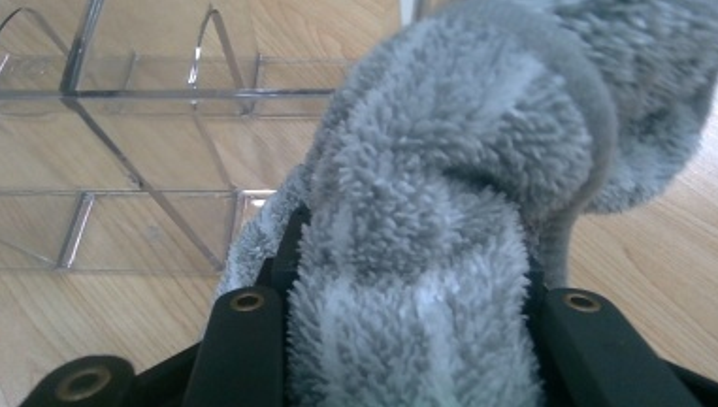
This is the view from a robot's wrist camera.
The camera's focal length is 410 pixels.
**Question:** How far is the grey fluffy towel at pixel x=443, y=230 from the spot at x=174, y=309 in meters? No need to be exact. Leave out the unit.
**Answer:** 0.16

**Question:** Of the grey fluffy towel at pixel x=443, y=230 and the spot at x=108, y=66, which one is farther from the camera?
**Answer:** spot at x=108, y=66

**Question:** Distance of the spot at x=451, y=300 relative to the spot at x=108, y=66 in meters? No need to be exact. Leave out the unit.
**Answer:** 0.28

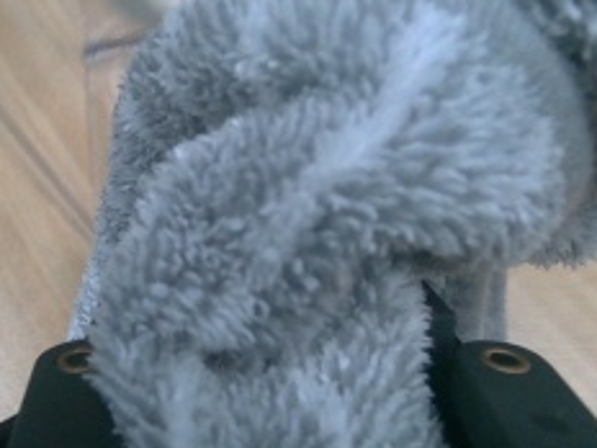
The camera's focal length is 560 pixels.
**Question:** How far is the cloth at pixel x=333, y=186 from the spot at x=312, y=441 in meters? No need to be exact. Leave out the unit.
**Answer:** 0.03

**Question:** Distance of the spot at x=518, y=196 relative to the spot at x=361, y=261 in meters? No need to be exact. Leave out the unit.
**Answer:** 0.02

